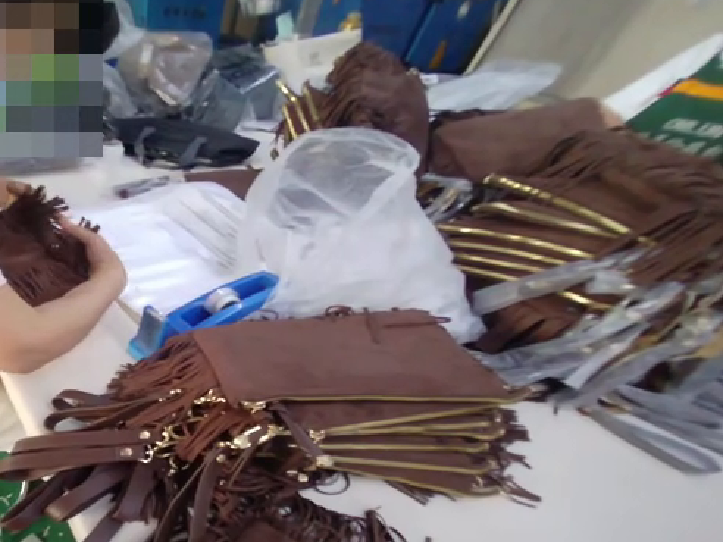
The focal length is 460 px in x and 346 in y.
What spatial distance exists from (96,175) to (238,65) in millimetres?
783

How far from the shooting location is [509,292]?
29.12 inches

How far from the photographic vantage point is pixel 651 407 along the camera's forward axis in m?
0.770

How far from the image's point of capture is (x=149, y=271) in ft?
2.281

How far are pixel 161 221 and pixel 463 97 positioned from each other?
0.876 meters

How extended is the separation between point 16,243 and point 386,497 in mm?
660

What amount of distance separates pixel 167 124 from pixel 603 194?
104.9 centimetres

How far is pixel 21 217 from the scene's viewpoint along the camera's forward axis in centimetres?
62.4

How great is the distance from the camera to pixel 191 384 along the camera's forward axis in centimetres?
39.9

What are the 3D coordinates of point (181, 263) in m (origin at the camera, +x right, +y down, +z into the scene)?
(-0.275, -0.031, 0.734)

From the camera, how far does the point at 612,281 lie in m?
0.676

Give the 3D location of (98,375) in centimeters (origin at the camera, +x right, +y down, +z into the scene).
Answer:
(-29.2, 14.6, 46.6)

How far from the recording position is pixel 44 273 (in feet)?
1.771

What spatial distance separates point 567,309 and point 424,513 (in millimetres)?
390

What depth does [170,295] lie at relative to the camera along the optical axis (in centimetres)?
63.0

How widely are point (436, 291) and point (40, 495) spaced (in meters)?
0.564

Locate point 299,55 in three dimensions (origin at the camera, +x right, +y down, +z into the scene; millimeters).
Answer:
(-213, -795, 1622)

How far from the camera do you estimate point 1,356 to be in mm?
337
